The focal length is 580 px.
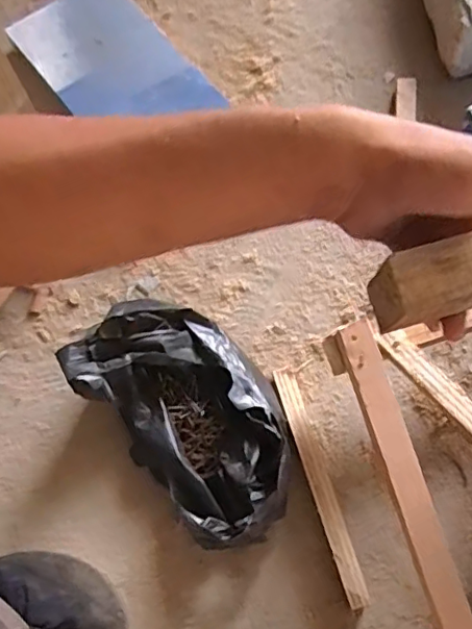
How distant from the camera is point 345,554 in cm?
47.0

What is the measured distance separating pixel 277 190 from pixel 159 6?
0.518 m

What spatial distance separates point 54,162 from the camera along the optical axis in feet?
0.942

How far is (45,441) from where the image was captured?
549 millimetres

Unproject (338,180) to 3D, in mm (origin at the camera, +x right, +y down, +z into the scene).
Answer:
(51, -61, 298)

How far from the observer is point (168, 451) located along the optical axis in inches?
19.70

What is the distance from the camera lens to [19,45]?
2.348 ft

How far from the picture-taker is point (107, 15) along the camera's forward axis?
715 millimetres

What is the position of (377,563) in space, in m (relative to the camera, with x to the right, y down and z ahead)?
(0.127, 0.225, 0.483)

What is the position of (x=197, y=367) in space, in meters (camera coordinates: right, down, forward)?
(-0.033, 0.052, 0.523)

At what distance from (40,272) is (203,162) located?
0.334 ft

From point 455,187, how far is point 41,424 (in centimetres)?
43.1

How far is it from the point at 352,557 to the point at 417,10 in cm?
60.8

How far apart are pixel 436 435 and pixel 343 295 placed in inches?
6.49

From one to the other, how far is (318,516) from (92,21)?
0.579 m

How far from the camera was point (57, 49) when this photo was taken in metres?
0.702

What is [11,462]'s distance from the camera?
21.40 inches

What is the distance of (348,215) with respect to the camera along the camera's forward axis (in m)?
0.314
